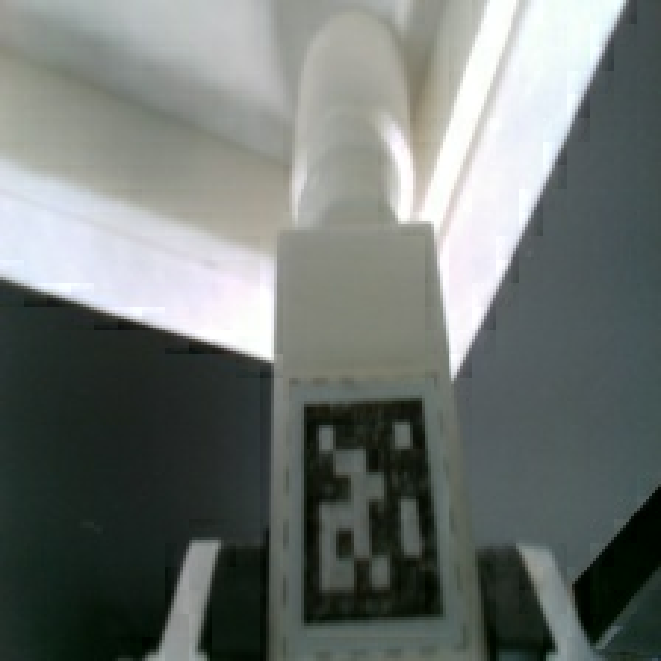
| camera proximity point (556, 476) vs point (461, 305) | Point (461, 305). |
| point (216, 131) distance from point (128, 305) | 0.040 metres. |
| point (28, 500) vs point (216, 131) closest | Point (216, 131). |
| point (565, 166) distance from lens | 0.156 metres. |
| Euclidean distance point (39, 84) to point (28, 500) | 0.163 metres. |
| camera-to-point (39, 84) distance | 0.134 metres. |
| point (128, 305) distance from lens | 0.141 metres. |
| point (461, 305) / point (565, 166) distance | 0.048 metres. |
